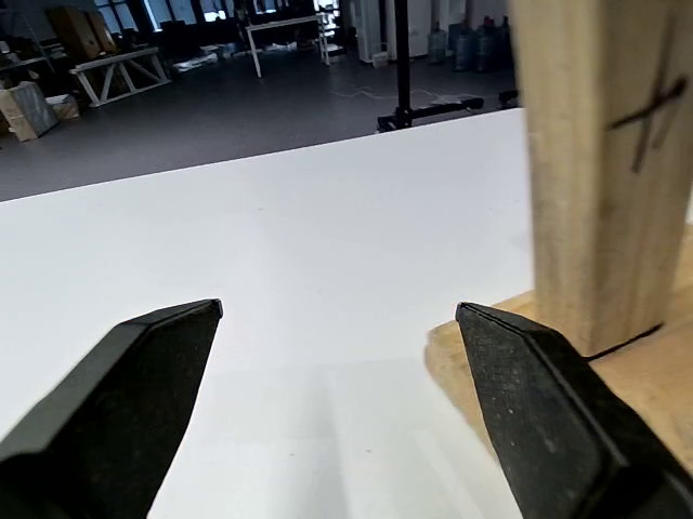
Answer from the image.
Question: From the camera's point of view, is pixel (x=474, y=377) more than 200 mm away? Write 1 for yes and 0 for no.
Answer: 0

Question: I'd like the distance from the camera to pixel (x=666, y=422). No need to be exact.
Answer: 107 mm

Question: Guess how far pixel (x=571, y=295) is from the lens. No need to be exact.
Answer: 115 mm

